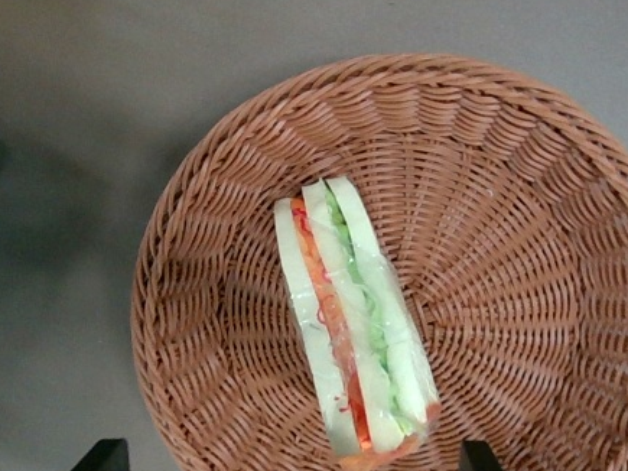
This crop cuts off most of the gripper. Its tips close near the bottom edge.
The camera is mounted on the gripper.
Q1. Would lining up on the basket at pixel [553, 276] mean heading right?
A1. yes

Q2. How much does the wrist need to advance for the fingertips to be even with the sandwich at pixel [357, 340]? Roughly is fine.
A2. ~4in

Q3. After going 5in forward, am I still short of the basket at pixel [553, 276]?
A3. yes

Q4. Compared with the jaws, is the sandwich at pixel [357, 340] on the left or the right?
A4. right

